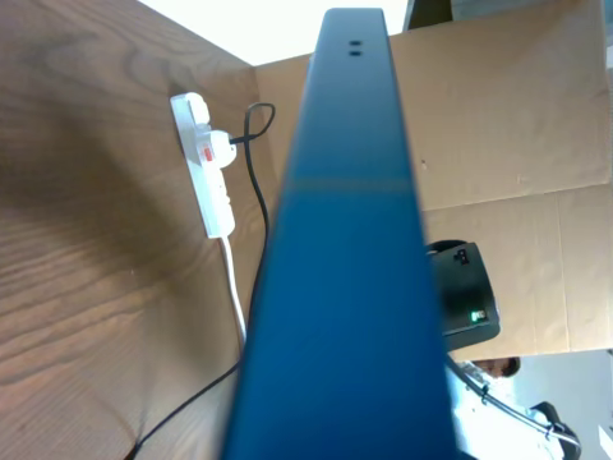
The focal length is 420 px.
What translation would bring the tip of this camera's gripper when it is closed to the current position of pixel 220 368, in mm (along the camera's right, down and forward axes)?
(-127, 161, 501)

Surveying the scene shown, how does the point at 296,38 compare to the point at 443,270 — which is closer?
the point at 443,270

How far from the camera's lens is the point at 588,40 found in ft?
2.620

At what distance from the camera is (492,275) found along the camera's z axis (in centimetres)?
96.1

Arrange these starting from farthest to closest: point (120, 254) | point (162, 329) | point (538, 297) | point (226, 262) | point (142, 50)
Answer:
1. point (538, 297)
2. point (226, 262)
3. point (142, 50)
4. point (162, 329)
5. point (120, 254)

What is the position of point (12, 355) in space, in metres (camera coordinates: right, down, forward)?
(-0.200, 0.086, 0.300)

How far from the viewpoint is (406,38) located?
0.889 meters

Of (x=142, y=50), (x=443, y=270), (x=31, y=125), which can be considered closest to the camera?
(x=443, y=270)

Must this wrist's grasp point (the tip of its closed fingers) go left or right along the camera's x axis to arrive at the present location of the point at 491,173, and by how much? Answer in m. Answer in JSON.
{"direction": "right", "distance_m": 0.412}

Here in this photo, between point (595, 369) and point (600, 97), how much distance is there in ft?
10.916

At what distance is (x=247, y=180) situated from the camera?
84.4 centimetres

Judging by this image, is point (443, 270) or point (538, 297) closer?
point (443, 270)

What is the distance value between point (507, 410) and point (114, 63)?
53.6 cm

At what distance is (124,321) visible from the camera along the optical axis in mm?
418

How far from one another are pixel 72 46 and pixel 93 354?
0.934ft

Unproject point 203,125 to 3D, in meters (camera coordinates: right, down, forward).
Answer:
(-0.140, -0.144, 0.586)

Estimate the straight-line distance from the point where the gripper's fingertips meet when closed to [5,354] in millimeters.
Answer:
295

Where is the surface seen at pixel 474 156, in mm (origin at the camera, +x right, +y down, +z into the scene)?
(380, -166, 908)

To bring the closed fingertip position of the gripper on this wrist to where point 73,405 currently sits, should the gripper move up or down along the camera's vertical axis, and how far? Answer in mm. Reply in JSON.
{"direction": "down", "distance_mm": 105}

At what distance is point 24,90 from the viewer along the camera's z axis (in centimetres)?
34.6

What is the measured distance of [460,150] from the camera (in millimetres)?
912

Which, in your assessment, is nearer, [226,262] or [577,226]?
[226,262]

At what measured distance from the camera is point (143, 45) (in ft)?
1.756

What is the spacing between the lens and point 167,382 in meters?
0.472

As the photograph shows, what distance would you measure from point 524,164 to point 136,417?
2.852 ft

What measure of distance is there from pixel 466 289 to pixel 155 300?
34.3 cm

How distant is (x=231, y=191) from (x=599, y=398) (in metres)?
3.905
